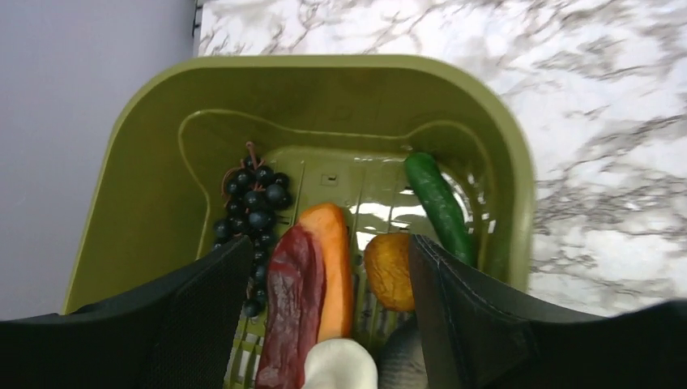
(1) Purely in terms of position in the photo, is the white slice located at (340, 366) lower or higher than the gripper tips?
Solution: lower
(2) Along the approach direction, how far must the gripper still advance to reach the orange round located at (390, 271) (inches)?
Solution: approx. 2.0 inches
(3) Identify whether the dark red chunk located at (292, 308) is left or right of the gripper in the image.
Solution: left
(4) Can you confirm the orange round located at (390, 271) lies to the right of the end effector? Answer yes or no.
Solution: yes
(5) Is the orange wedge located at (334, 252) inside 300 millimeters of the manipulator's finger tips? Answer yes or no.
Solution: yes
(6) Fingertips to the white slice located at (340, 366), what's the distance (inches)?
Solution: approx. 6.3 inches
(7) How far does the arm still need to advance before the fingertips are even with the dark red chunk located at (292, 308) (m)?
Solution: approx. 0.044 meters
